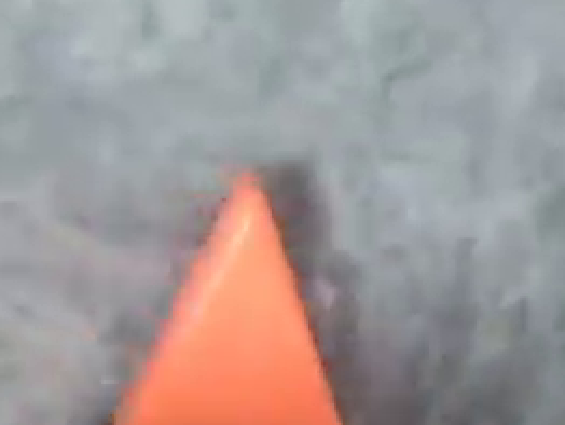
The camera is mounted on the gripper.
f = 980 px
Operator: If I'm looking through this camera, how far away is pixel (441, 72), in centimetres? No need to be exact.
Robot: roughly 10 centimetres
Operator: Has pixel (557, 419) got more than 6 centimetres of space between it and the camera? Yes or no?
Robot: yes
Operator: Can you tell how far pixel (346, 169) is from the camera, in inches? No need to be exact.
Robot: roughly 4 inches
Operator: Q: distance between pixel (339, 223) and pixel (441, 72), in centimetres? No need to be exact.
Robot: roughly 2 centimetres
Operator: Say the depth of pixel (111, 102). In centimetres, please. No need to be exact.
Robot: roughly 10 centimetres
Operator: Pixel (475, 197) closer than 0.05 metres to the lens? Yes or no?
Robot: no
